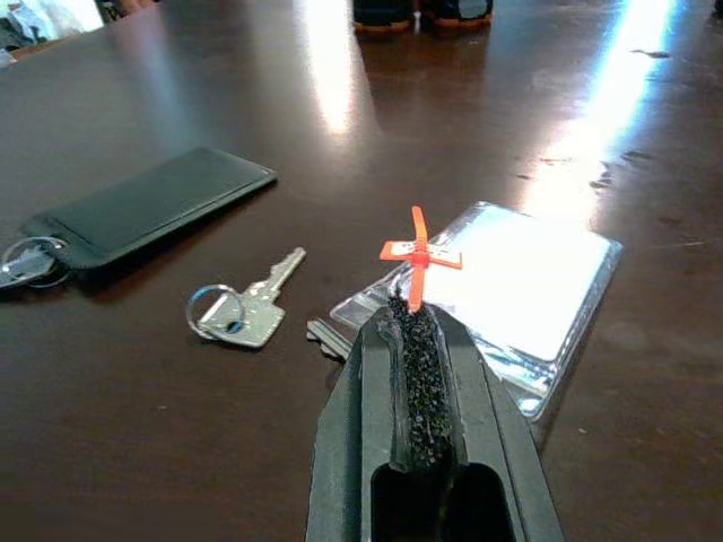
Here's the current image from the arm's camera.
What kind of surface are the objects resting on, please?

A shiny dark brown tabletop

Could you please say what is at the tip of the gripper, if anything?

A small orange cross-shaped piece

How far from the camera would you say the point at (693, 521) is, in inches?

4

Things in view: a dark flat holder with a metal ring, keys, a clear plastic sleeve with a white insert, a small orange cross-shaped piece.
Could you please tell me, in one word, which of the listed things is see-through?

Sleeve

